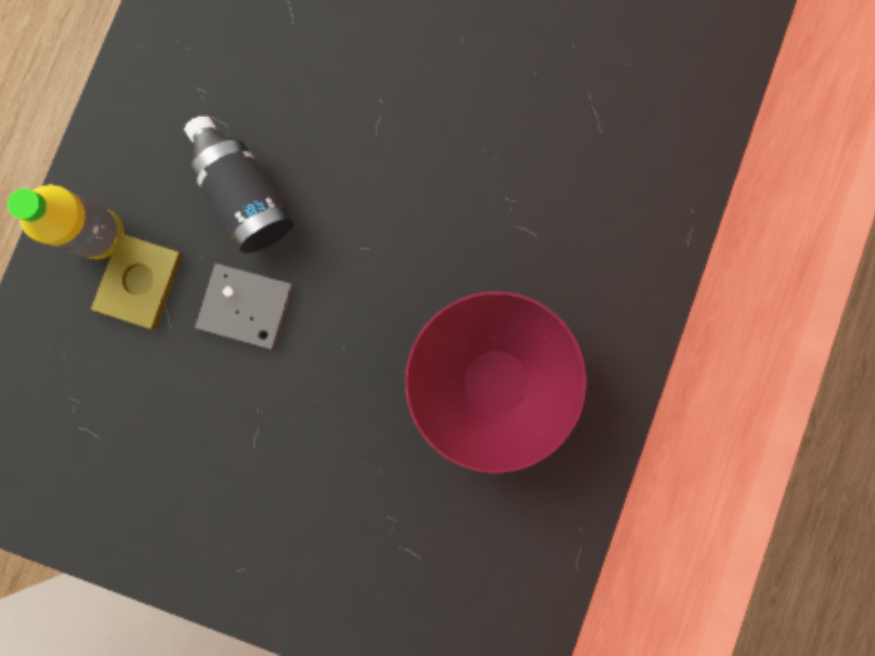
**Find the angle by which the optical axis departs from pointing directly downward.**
~7 degrees.

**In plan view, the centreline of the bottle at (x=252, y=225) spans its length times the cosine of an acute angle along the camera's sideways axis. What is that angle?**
~58 degrees.

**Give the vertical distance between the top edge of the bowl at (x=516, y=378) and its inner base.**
~78 millimeters.

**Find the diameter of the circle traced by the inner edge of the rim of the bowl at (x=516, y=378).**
~177 millimeters.

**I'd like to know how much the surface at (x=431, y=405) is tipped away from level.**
~56 degrees.

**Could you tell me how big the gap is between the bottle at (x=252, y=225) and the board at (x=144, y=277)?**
~65 millimeters.

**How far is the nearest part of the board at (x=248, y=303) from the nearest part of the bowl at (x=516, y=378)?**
~172 millimeters.

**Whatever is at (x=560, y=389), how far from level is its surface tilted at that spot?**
~54 degrees.

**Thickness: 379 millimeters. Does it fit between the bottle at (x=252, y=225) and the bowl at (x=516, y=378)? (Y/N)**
N.

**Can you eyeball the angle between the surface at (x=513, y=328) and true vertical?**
~40 degrees.

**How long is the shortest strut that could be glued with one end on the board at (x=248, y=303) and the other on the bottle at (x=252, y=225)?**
~22 millimeters.

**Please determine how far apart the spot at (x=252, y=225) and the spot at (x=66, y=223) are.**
~179 millimeters.

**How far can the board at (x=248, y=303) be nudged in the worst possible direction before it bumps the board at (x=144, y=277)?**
~42 millimeters.

